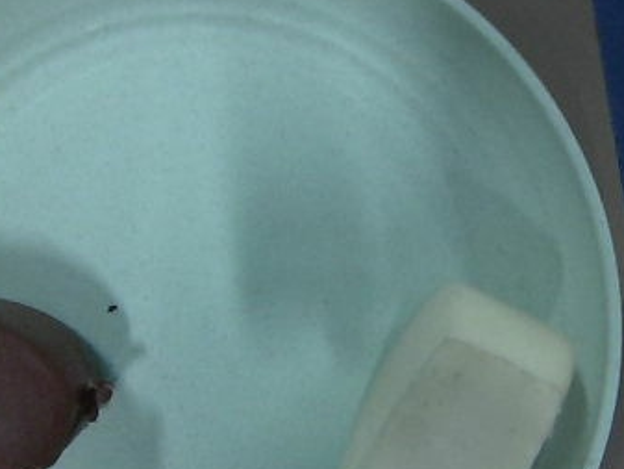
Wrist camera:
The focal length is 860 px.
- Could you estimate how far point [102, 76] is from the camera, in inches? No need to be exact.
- It's roughly 8 inches from the lens.
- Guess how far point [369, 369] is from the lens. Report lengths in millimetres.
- Estimated at 221 millimetres.
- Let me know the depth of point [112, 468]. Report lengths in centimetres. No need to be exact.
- Around 23 centimetres.
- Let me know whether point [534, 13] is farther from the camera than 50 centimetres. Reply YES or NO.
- NO
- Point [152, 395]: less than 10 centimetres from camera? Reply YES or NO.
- NO
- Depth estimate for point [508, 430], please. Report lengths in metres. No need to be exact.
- 0.18 metres, roughly.
